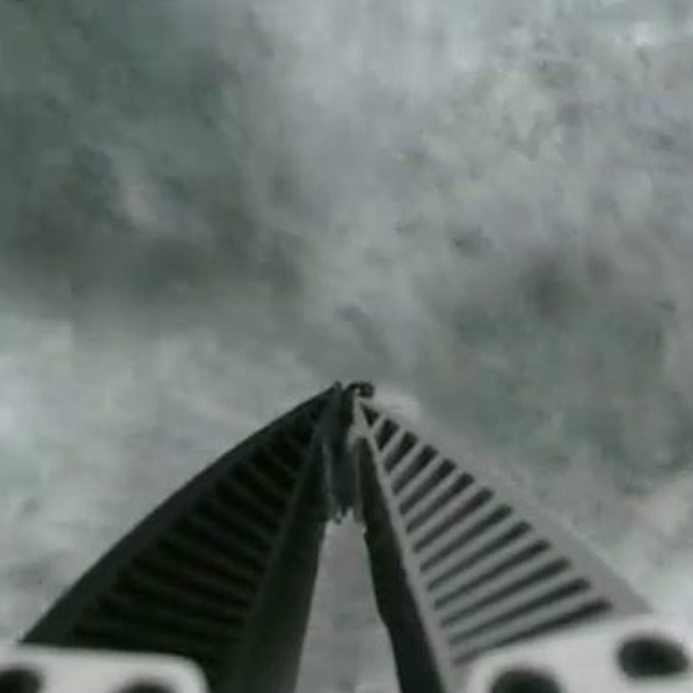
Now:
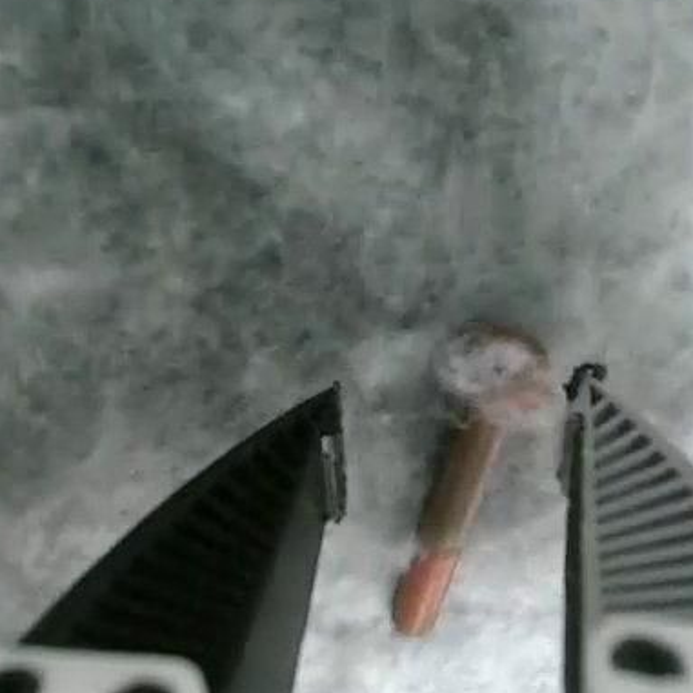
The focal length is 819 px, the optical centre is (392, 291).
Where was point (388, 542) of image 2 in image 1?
out of view
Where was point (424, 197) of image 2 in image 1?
[655, 366]
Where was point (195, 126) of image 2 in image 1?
[483, 389]
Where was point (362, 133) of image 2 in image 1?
[596, 342]
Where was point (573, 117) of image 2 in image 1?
out of view
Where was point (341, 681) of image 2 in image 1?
out of view
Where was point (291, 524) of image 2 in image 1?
on the gripper
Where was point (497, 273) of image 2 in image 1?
out of view
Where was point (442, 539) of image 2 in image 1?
out of view
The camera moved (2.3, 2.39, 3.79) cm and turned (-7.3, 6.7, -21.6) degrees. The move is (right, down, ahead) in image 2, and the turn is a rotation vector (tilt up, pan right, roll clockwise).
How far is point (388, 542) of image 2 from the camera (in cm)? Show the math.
In image 1: out of view, so can't triangulate
Estimated depth ≈ 16.5 cm
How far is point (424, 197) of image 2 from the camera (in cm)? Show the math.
In image 1: (655, 366)
Lens distortion: small
With the camera's turn undone = (655, 366) rotated by (7.3, -6.7, 21.6) degrees = (528, 334)
Disparity in y = 334 − 197 = 137 px
Pixels from centre = 334 − 291 = 43 px
Depth = (focal length × move down − pixels from centre × move ahead) / disparity = (819 × 2.39 − 43 × 3.79) / 137 = (1957.41 − 162.97) / 137 = 1794.44 / 137 = 13.1 cm
